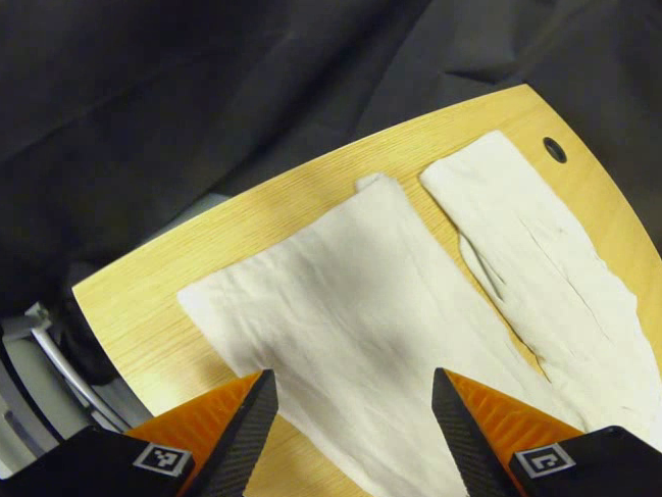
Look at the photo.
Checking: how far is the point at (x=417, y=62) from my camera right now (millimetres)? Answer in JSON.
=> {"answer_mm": 474}
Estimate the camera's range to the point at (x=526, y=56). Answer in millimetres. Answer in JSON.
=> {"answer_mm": 378}
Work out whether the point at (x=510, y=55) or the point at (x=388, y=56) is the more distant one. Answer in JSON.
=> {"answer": "point at (x=388, y=56)"}
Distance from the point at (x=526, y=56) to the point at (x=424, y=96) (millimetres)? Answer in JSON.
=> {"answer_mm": 215}
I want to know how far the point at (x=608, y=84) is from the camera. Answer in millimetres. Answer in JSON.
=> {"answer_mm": 327}
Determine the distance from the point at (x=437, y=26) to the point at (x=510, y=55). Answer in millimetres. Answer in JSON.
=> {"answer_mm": 134}
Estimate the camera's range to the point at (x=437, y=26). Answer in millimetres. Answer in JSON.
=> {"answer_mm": 392}
